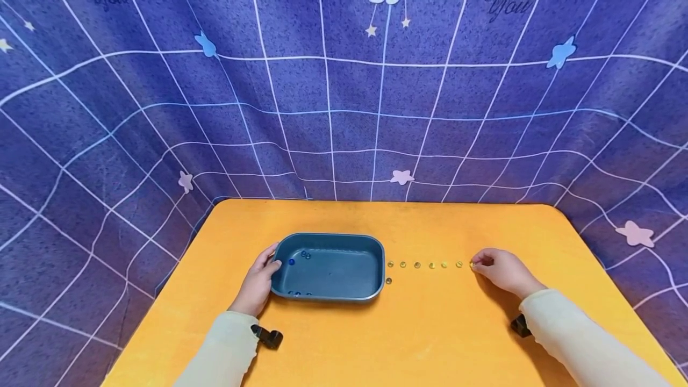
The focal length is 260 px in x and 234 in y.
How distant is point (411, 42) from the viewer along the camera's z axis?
402mm

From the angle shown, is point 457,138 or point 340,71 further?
point 457,138

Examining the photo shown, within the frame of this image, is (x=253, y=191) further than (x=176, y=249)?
Yes

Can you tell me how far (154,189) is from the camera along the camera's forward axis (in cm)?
56.2

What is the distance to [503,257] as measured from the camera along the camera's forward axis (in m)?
0.51

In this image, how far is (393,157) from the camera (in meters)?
0.63

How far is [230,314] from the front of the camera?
1.476 feet

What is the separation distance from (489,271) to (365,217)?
0.33m

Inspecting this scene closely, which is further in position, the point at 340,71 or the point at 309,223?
the point at 309,223

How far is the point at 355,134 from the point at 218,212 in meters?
0.49

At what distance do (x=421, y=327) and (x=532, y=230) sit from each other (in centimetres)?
39.6

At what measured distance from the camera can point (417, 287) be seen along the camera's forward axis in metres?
0.56

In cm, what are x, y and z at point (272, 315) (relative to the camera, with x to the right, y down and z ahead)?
(-16.1, 27.7, 52.5)

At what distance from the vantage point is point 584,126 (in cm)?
56.1

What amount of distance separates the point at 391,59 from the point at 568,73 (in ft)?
1.09

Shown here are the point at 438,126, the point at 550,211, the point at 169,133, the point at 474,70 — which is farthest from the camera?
the point at 550,211

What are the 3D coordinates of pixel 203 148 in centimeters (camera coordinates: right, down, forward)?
(-37.4, -12.6, 65.1)

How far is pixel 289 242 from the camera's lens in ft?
1.96

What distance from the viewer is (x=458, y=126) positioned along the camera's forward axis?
0.52 meters

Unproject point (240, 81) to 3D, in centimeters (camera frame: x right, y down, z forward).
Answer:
(-21.1, -23.6, 48.9)

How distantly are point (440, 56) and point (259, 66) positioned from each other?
0.31m

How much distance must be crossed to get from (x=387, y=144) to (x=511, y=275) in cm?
38.5

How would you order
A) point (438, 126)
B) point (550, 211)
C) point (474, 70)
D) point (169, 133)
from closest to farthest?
point (474, 70) < point (438, 126) < point (169, 133) < point (550, 211)
